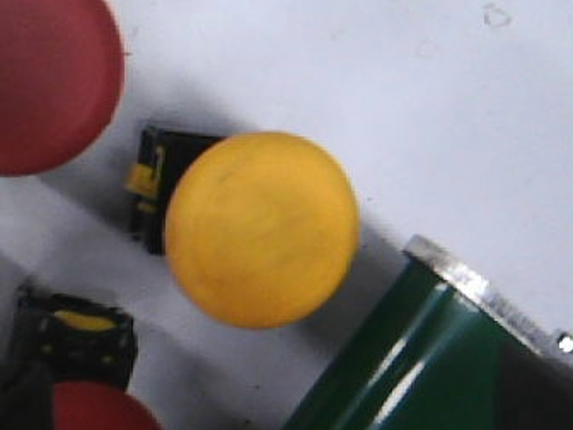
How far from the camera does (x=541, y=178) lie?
26.0 cm

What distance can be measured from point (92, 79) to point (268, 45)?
0.092 metres

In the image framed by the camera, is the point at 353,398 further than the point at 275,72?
No

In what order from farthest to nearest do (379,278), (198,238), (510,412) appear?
(379,278)
(198,238)
(510,412)

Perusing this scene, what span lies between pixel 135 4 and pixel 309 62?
0.050m

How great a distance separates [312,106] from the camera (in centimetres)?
23.5

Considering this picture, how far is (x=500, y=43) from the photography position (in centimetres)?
24.8

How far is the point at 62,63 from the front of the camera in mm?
142

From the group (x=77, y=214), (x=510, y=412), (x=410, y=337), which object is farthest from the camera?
(x=77, y=214)

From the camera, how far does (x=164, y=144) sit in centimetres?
19.0

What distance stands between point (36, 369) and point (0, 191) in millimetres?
115

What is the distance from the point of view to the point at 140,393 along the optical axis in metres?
0.233

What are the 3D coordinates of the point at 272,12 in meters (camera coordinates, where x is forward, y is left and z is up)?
(0.227, 0.004, 0.055)

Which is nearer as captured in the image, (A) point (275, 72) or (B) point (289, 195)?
(B) point (289, 195)

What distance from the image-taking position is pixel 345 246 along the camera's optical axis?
0.537 feet

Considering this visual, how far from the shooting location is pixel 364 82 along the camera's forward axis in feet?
0.781

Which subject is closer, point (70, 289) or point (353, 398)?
point (353, 398)

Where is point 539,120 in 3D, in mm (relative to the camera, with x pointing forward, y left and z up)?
(256, -77, 29)

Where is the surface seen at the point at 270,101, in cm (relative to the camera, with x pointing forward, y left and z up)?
(23.1, 0.4, 3.1)

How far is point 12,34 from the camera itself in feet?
0.457

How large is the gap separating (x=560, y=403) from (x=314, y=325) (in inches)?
5.69

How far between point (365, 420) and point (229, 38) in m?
0.107

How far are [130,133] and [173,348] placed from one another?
2.40 inches
